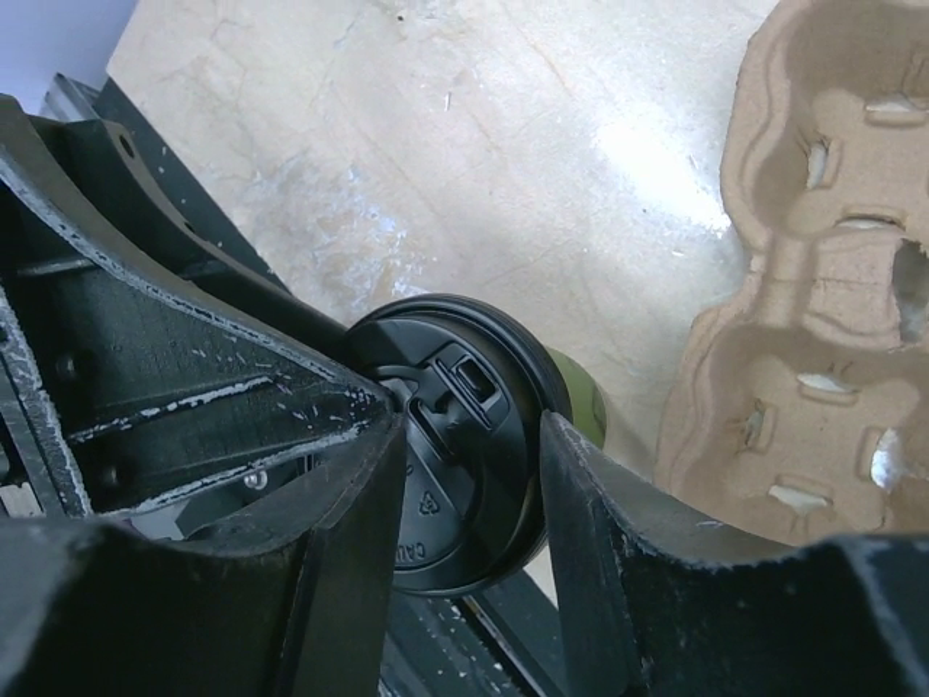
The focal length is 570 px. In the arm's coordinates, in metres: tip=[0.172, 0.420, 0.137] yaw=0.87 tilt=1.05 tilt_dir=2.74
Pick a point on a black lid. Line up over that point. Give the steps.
Black lid: at (472, 378)
Spot straight below the gripper: (478, 425)
Gap right in the picture ≈ -0.002 m
Gap up in the picture ≈ 0.013 m
Picture right, in the arm's axes = (cos(yaw), sin(yaw)) = (cos(0.87), sin(0.87)) = (0.645, 0.764)
Picture up, in the arm's axes = (-sin(yaw), cos(yaw)) = (-0.764, 0.645)
Move = gap right × picture right + gap up × picture up = -0.002 × (0.645, 0.764) + 0.013 × (-0.764, 0.645) = (-0.011, 0.007) m
New position = tip + move = (0.172, 0.420) + (-0.011, 0.007) = (0.161, 0.427) m
Length of the move = √((-0.011)² + 0.007²) = 0.013 m
Lined up before the move (within 0.02 m)? 0.013 < 0.02, so yes
